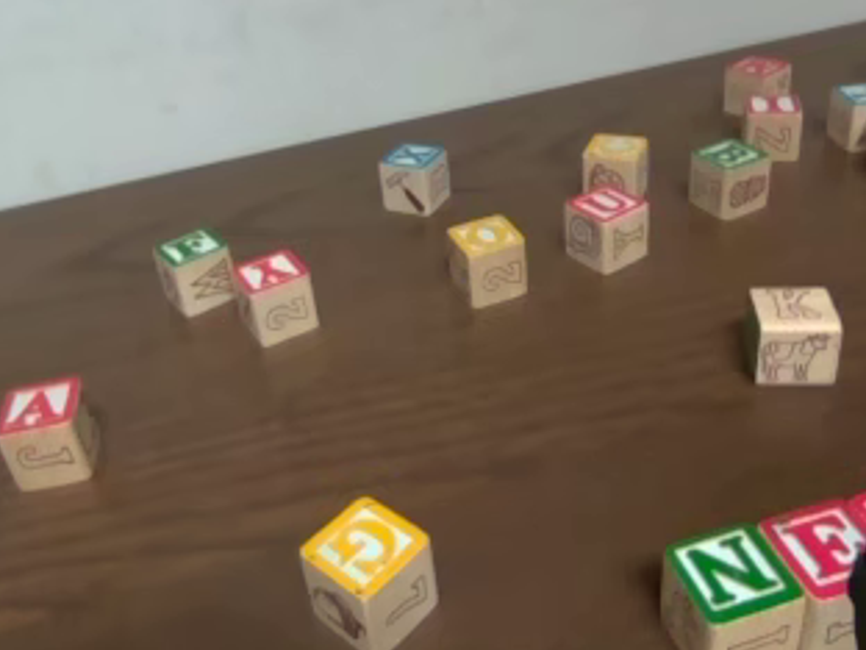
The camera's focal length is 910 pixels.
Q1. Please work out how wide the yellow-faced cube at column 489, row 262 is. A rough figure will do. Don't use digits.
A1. thirty-six millimetres

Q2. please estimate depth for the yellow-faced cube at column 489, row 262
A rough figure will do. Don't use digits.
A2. four hundred twenty-two millimetres

